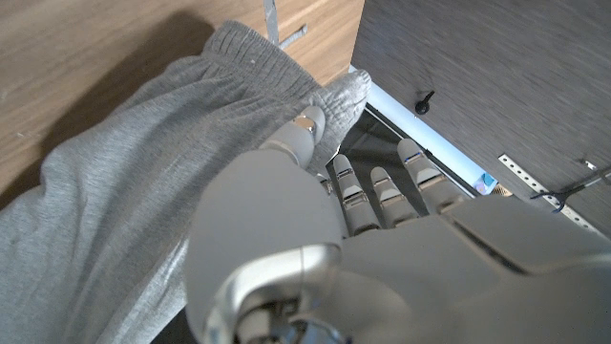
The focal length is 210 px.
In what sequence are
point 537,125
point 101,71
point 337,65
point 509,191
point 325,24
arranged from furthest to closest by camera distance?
1. point 509,191
2. point 537,125
3. point 337,65
4. point 325,24
5. point 101,71

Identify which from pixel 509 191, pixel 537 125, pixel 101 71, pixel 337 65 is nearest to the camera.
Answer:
pixel 101 71

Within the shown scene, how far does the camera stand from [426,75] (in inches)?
50.49

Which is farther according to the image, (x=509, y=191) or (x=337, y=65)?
(x=509, y=191)

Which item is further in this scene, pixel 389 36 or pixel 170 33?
pixel 389 36

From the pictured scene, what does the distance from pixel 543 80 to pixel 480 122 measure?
0.901 ft

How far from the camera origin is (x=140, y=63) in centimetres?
21.6

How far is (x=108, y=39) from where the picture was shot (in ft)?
0.616

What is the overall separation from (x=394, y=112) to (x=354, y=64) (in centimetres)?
43.6

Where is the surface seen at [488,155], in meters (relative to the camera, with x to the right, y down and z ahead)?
(1.070, -0.145, 1.244)

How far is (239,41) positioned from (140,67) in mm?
122

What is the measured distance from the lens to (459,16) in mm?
1106

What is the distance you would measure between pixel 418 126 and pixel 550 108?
0.576 m

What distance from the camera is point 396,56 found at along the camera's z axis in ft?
4.402

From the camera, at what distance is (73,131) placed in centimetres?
21.4

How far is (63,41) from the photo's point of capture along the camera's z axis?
0.558ft

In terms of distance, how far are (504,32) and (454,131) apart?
474 mm

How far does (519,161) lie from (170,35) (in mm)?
1618

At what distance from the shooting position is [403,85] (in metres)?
1.384

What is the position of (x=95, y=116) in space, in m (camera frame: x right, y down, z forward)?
(-0.217, -0.063, 0.218)

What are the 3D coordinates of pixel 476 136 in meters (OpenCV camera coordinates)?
(1.003, -0.248, 1.244)

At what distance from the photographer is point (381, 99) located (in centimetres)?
146.5

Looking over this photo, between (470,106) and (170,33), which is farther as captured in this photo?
(470,106)
